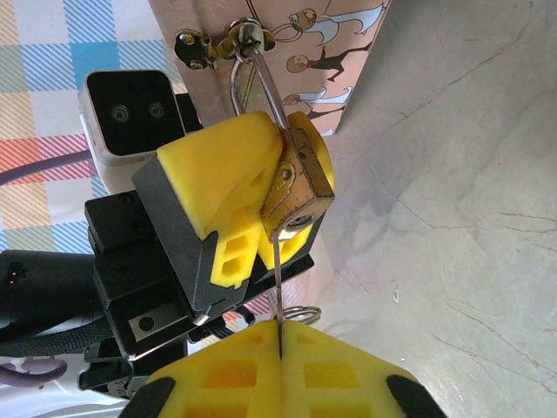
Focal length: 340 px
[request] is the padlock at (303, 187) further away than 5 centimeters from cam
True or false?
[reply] True.
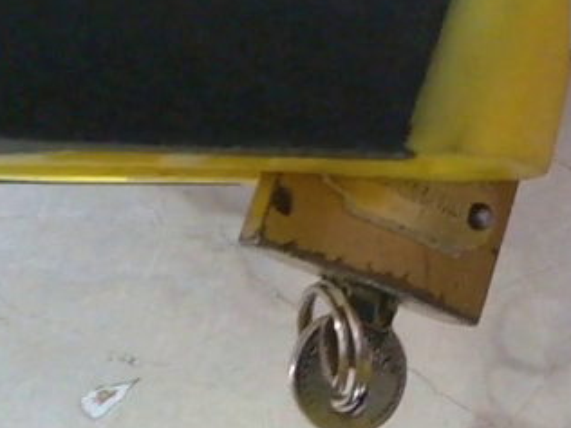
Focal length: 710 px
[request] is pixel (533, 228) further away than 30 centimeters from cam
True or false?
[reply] False.
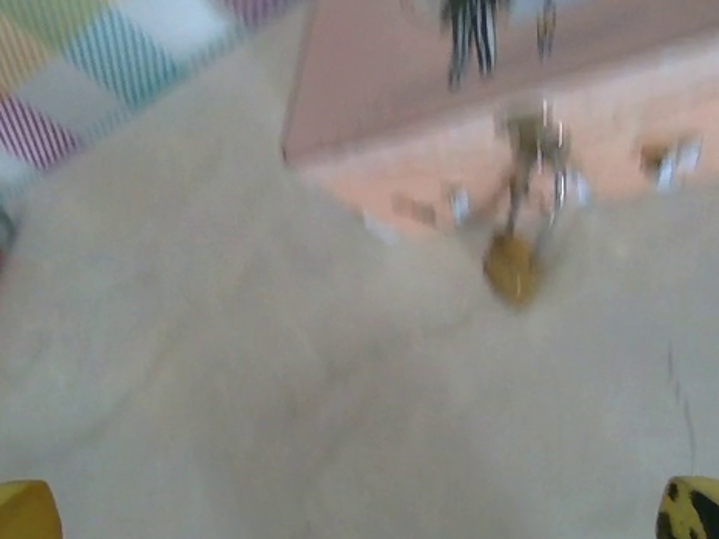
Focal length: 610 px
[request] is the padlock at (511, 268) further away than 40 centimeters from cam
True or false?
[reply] False.
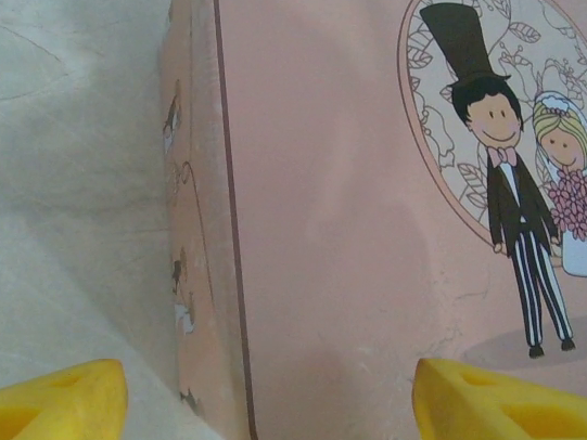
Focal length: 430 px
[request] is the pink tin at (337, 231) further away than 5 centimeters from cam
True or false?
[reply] True.
